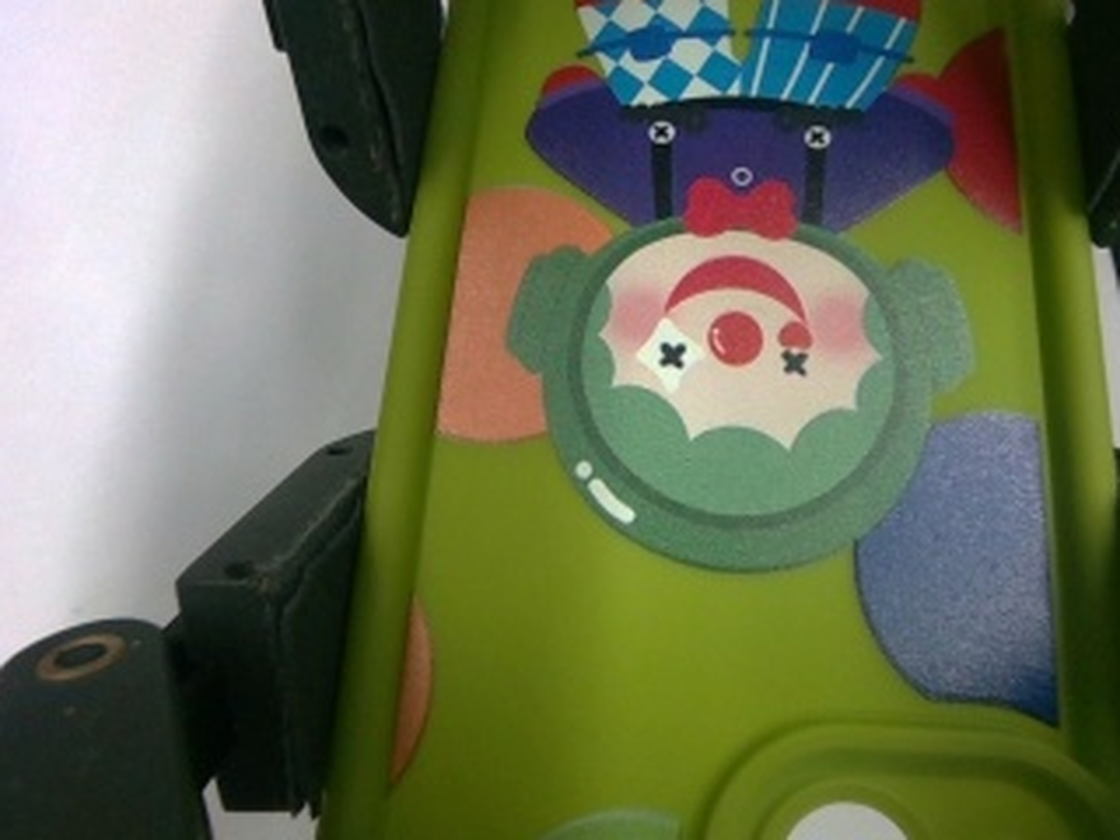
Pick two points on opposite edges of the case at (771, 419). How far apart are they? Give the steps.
Physical size ~ 6.3 cm
Edge pixels: (383, 419), (1107, 419)
Apparent size = 1107 - 383 = 724 px
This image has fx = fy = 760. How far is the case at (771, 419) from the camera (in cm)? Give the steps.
Distance = focal length * physical size / apparent size = 760 * 6.3 / 724 = 6.6 cm
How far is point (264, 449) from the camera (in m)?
0.179
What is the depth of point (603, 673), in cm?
6.1
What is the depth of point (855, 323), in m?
0.068
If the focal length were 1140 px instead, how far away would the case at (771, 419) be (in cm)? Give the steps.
Distance = focal length * physical size / apparent size = 1140 * 6.3 / 724 = 9.9 cm
